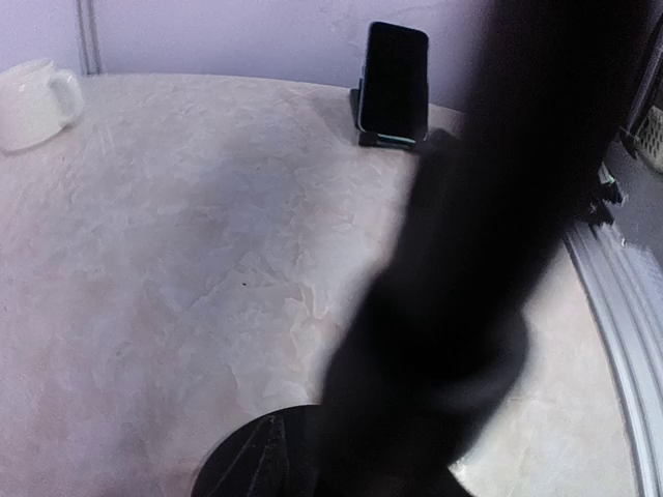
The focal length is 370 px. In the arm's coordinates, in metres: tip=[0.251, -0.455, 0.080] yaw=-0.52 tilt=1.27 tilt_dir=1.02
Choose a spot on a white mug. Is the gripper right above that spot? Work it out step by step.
White mug: pixel (42, 103)
Going straight down, the gripper lands at: (321, 477)
Error right in the picture ~ -0.322 m
Error up in the picture ~ 0.297 m
Picture right, in the arm's axes = (cos(yaw), sin(yaw)) = (cos(-0.52), sin(-0.52)) = (0.868, -0.497)
Picture up, in the arm's axes = (-sin(yaw), cos(yaw)) = (0.497, 0.868)
Move = error right * picture right + error up * picture up = -0.322 * (0.868, -0.497) + 0.297 * (0.497, 0.868) = (-0.132, 0.418) m
Goal = tip + move = (0.251, -0.455) + (-0.132, 0.418) = (0.119, -0.037) m
Length of the move = sqrt((-0.132)**2 + 0.418**2) = 0.438 m
Lined up (within 0.02 m)? 0.438 >= 0.02, so no
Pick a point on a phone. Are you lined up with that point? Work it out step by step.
Phone: pixel (392, 113)
Going straight down, the gripper lands at: (321, 477)
Error right in the picture ~ 0.066 m
Error up in the picture ~ 0.315 m
Picture right, in the arm's axes = (cos(yaw), sin(yaw)) = (cos(-0.52), sin(-0.52)) = (0.868, -0.497)
Picture up, in the arm's axes = (-sin(yaw), cos(yaw)) = (0.497, 0.868)
Move = error right * picture right + error up * picture up = 0.066 * (0.868, -0.497) + 0.315 * (0.497, 0.868) = (0.214, 0.241) m
Goal = tip + move = (0.251, -0.455) + (0.214, 0.241) = (0.465, -0.214) m
Length of the move = sqrt(0.214**2 + 0.241**2) = 0.322 m
Lined up (within 0.02 m)? 0.322 >= 0.02, so no
